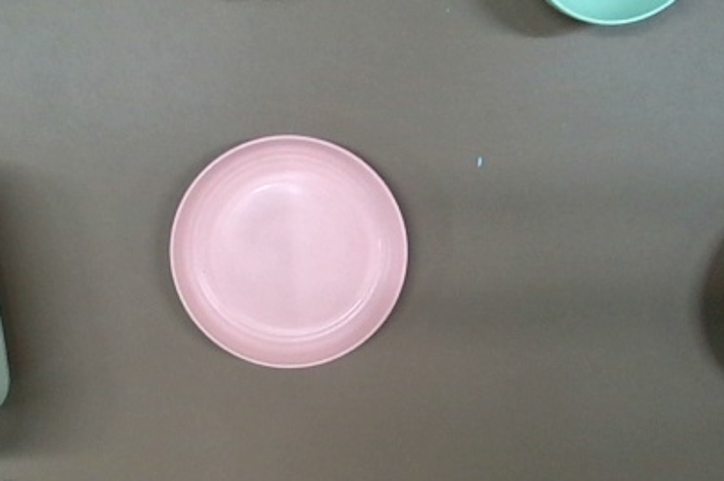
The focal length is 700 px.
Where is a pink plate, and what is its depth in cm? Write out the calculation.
Pixel: (288, 250)
Edges: (205, 168), (371, 334)
Size in the image = √((371 - 205)² + (334 - 168)²) = 235 px
True size ≈ 20.1 cm
Depth = focal length × true size / size in the image = 700 × 20.1 / 235 = 59.9 cm
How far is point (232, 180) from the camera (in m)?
0.592
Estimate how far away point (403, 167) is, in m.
0.587
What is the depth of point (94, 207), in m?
0.606
